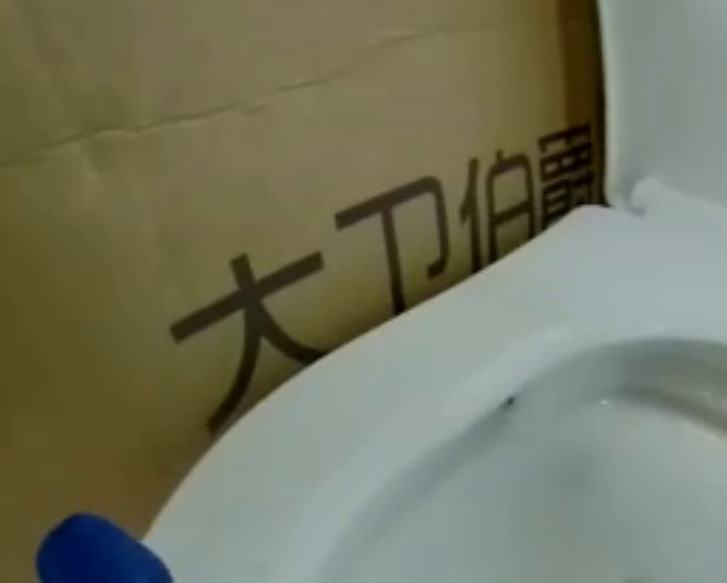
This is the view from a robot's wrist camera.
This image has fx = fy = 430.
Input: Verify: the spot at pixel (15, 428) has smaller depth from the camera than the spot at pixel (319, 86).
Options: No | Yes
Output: Yes
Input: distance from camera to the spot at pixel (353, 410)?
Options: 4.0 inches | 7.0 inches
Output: 7.0 inches
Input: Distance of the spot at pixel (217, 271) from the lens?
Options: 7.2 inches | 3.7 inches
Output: 7.2 inches
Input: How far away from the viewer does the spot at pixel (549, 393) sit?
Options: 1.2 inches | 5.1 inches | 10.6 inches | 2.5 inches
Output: 10.6 inches
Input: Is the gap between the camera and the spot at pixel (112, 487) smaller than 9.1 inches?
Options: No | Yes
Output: Yes
